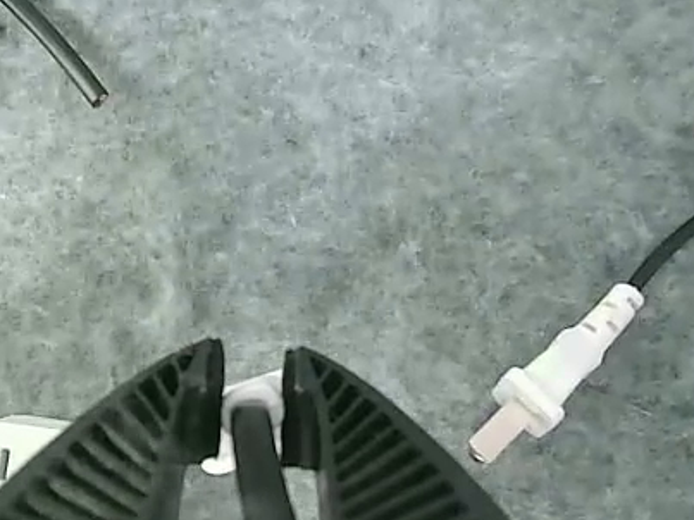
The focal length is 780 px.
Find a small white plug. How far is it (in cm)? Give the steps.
Location: (532, 391)
Edge pixels: (473, 457), (638, 291)
Size in pixels = √((638 − 473)² + (457 − 291)²) = 234 px
Physical size ≈ 5.4 cm
Depth = focal length × physical size / size in pixels = 780 × 5.4 / 234 = 18.0 cm
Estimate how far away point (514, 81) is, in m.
0.195
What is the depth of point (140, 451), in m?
0.101
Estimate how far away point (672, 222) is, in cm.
18.6
